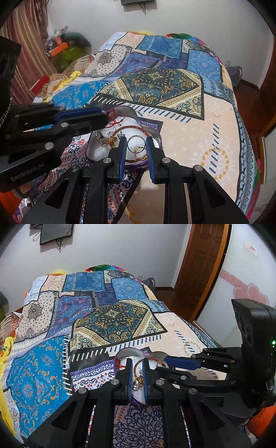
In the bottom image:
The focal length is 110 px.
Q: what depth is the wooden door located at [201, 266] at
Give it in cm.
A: 125.8 cm
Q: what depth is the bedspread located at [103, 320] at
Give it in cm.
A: 24.3 cm
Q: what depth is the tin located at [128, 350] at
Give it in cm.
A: 17.8 cm
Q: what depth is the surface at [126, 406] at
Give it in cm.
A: 13.4 cm
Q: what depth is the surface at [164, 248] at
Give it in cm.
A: 128.3 cm
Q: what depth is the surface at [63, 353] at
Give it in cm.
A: 17.8 cm
